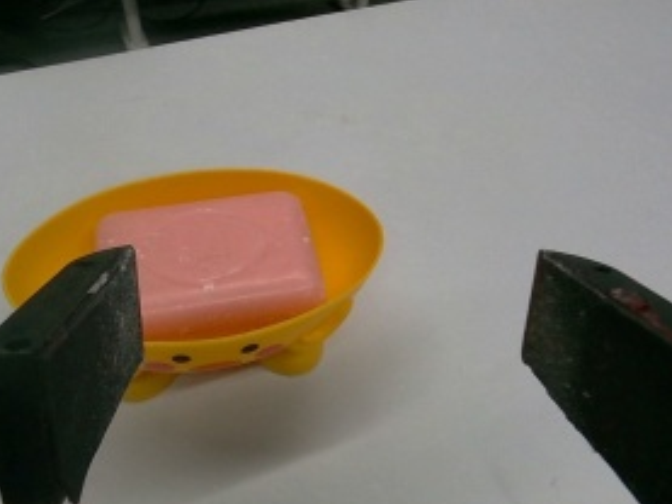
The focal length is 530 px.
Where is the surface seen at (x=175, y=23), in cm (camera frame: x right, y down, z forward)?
(-53.6, -76.9, 170.1)

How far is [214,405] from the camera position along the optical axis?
19.7 centimetres

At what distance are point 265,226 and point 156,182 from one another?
4.7 centimetres

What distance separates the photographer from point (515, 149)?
0.319 metres

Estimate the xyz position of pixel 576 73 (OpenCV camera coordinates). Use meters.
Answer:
(0.165, -0.124, 0.382)

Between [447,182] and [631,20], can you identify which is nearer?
[447,182]

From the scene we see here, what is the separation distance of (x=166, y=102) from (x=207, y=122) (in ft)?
0.106

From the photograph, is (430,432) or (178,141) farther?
(178,141)

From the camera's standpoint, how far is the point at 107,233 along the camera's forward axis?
0.175 m

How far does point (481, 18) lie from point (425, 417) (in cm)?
33.9

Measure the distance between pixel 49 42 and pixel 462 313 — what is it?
1761 mm

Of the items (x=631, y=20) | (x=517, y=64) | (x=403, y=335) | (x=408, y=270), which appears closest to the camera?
(x=403, y=335)

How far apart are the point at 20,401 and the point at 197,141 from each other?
0.249 meters

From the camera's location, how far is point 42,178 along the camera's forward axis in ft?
0.860

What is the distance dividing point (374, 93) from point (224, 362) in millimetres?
232

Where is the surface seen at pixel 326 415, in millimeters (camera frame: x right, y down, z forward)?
(-4, 62, 201)

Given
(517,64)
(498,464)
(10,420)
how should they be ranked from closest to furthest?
1. (10,420)
2. (498,464)
3. (517,64)

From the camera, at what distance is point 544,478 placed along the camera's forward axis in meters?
0.196

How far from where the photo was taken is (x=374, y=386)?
211 mm

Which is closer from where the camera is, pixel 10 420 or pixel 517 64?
pixel 10 420

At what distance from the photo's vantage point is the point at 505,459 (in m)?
0.199

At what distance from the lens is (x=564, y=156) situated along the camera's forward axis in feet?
1.047

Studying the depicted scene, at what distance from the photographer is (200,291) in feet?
0.543
